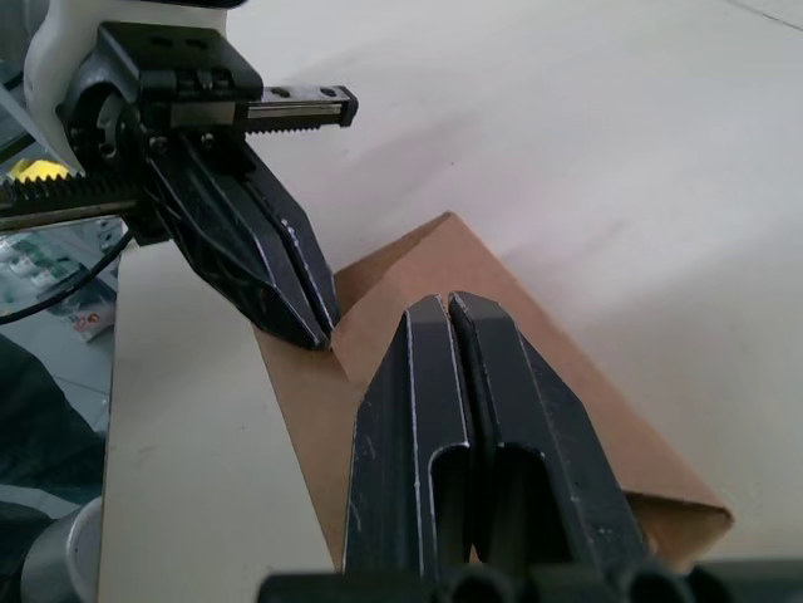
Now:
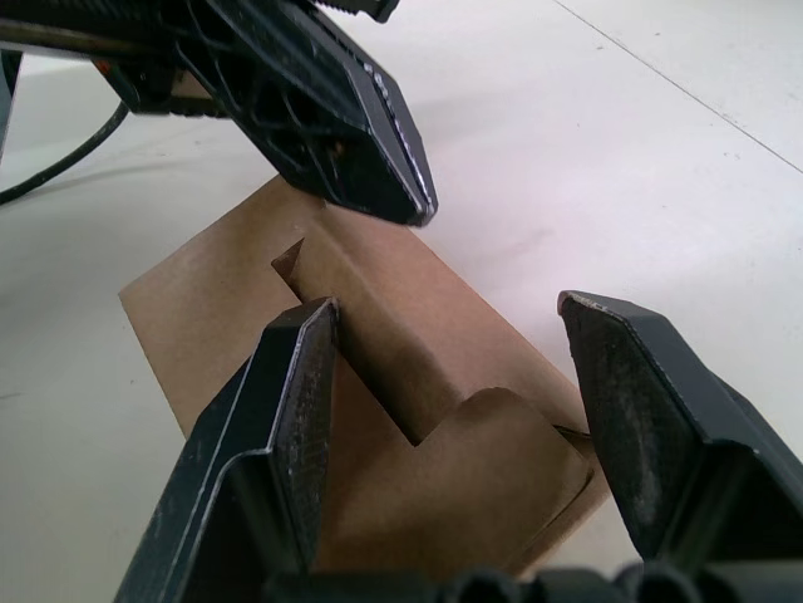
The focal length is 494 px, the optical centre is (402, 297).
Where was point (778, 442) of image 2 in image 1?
on the gripper
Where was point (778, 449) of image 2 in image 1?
on the gripper
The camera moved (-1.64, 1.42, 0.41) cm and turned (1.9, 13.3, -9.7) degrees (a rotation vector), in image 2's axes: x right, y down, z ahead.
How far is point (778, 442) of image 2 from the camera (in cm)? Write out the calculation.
Match in image 1: it moves with the camera, so can't triangulate
Depth: about 5.9 cm
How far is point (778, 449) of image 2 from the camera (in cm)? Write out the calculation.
Match in image 1: it moves with the camera, so can't triangulate
Depth: about 5.8 cm
